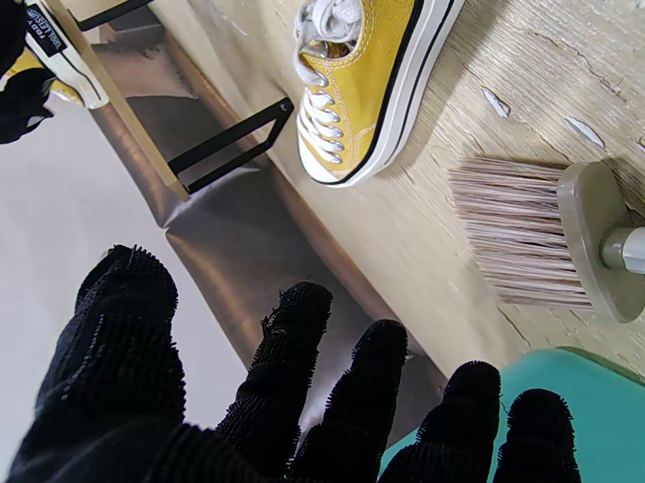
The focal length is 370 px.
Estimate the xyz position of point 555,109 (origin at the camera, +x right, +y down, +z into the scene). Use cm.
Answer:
(9.7, -5.5, 15.6)

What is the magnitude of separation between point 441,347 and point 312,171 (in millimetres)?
246

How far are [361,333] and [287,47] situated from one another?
0.35 m

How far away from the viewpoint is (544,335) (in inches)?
9.52

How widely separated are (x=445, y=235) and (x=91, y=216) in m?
0.55

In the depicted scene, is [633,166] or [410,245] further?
[410,245]

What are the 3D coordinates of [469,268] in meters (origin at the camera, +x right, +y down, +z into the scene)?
(0.111, 0.021, 0.278)

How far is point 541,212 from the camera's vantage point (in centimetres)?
16.8

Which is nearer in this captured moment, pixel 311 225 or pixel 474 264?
pixel 474 264

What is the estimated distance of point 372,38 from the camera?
0.16 metres

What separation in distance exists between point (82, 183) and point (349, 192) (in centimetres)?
46.5

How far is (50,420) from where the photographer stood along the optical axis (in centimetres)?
5.4

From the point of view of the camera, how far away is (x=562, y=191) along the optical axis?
14.4 cm

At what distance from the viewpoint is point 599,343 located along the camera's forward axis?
0.20 metres

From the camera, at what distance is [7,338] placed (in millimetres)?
502

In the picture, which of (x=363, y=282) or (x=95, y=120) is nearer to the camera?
(x=363, y=282)

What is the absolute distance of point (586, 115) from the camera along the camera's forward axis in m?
0.15
